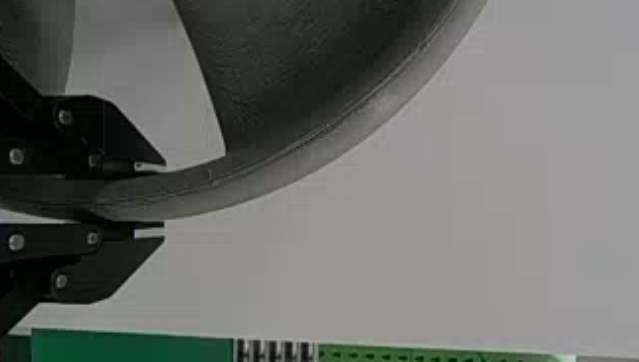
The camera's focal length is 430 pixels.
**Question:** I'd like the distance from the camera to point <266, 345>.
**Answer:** It's about 1101 mm away.

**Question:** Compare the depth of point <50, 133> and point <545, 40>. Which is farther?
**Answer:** I'd go with point <545, 40>.

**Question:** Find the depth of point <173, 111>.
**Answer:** I'd estimate 357 mm.

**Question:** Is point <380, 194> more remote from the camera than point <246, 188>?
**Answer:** Yes.

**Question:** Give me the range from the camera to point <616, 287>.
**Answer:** Around 343 mm.

